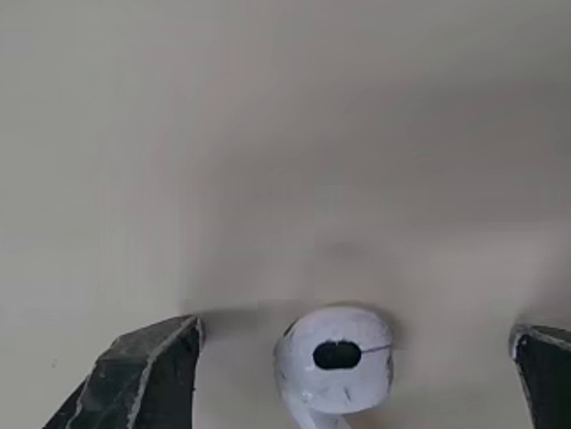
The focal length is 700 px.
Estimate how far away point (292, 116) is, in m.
0.10
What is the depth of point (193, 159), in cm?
10.0
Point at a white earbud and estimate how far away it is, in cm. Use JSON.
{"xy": [333, 355], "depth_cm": 10.5}
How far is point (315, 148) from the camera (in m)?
0.10
